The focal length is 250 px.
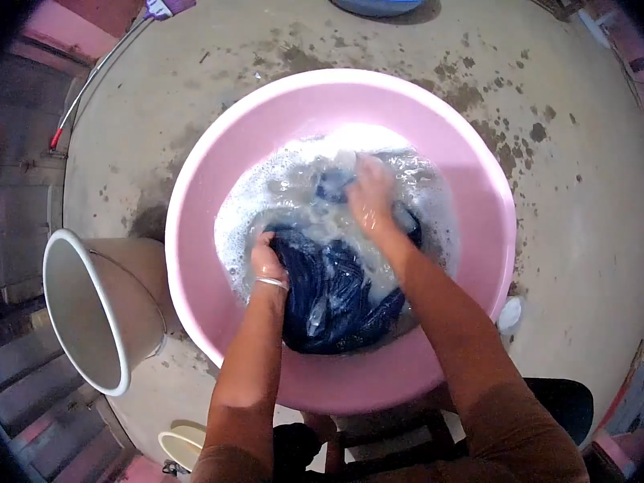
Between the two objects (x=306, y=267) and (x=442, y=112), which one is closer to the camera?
(x=442, y=112)

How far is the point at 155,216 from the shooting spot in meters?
0.565

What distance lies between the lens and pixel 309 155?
18.50 inches

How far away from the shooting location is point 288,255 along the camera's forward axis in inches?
17.83

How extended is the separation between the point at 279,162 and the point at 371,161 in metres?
0.182

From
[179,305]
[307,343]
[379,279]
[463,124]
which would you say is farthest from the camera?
[379,279]

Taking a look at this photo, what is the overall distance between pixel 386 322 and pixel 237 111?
462 mm

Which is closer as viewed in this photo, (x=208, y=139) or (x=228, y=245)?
(x=208, y=139)

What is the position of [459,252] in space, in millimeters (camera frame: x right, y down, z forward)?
(269, 21, 431)

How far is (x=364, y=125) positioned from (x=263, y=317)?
37.6 centimetres

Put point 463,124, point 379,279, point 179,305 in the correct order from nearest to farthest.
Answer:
1. point 463,124
2. point 179,305
3. point 379,279

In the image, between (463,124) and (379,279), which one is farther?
(379,279)

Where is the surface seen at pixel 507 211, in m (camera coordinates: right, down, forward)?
(0.286, -0.048, 0.303)

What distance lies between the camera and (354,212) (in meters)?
0.420

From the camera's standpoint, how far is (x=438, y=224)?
17.45 inches

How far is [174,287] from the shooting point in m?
0.355

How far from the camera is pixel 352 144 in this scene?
17.89 inches

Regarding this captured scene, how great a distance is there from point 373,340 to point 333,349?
0.085m

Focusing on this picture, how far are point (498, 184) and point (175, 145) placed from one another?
741mm

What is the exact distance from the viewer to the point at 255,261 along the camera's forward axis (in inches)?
16.36

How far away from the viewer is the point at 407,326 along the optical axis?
0.476 meters

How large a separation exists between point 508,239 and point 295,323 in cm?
39.1

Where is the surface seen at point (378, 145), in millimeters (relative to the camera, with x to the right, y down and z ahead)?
(108, -185, 441)
